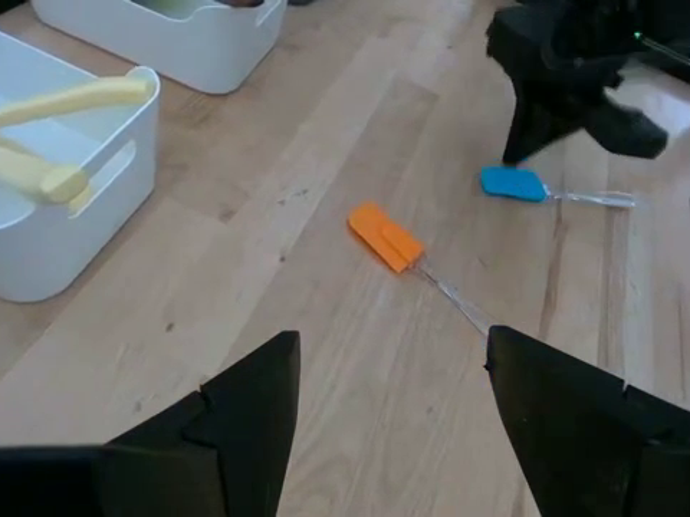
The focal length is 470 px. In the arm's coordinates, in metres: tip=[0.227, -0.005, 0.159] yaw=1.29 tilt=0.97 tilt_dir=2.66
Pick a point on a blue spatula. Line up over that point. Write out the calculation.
Blue spatula: at (512, 183)
Going straight down, the gripper lands at: (276, 471)
Offset right in the image ≈ 0.183 m
Offset up in the image ≈ 0.239 m
Image right, in the arm's axes = (cos(yaw), sin(yaw)) = (cos(1.29), sin(1.29)) = (0.277, 0.961)
Image up, in the arm's axes = (-sin(yaw), cos(yaw)) = (-0.961, 0.277)
Move = offset right × image right + offset up × image up = 0.183 × (0.277, 0.961) + 0.239 × (-0.961, 0.277) = (-0.179, 0.242) m
Target = tip + move = (0.227, -0.005) + (-0.179, 0.242) = (0.048, 0.237) m
Distance to move = √((-0.179)² + 0.242²) = 0.301 m
Already lined up (within 0.02 m)? 0.301 ≥ 0.02, so no
